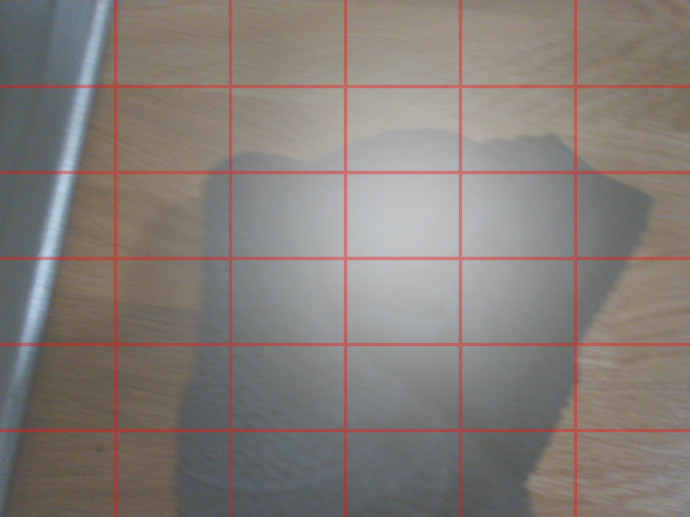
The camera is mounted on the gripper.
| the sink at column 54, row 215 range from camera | 30 centimetres |
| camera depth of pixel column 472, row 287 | 24 centimetres |
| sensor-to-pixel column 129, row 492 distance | 27 centimetres |
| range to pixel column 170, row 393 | 28 centimetres |
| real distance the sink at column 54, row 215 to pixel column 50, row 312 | 4 centimetres |
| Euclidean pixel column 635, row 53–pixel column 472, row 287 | 14 centimetres |
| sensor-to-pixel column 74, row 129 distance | 31 centimetres |
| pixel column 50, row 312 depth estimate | 29 centimetres |
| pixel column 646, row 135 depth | 28 centimetres |
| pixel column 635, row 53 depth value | 29 centimetres |
